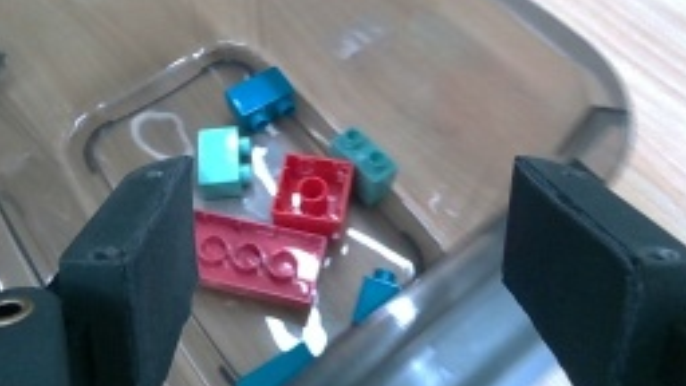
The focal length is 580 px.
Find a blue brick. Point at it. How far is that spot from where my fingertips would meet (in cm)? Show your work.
Where the fingertips would meet: pixel (349, 197), depth ≈ 11.2 cm
Blue brick: pixel (261, 95), depth ≈ 29.7 cm
Forward = object depth − fingertip depth = 29.7 − 11.2 = 18.5 cm
Right of the fingertips ≈ -3.0 cm
Down from the fingertips ≈ -4.1 cm
Straight-line distance = √(forward² + right² + down²) = √(18.5² + (-3.0)² + (-4.1)²) = 19.2 cm
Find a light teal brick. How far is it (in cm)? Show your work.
Position in the image: (221, 162)
Edges: (223, 127), (223, 197)
Apparent span = 197 − 127 = 70 px
Actual span ≈ 3.4 cm
Depth = focal length × actual span ÷ apparent span = 580 × 3.4 ÷ 70 = 28.2 cm
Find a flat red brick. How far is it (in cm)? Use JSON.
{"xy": [258, 258], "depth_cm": 25.6}
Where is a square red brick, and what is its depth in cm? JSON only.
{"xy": [314, 194], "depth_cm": 26.8}
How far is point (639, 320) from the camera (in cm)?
7.0
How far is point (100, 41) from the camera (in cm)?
30.3
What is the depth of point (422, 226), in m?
0.276
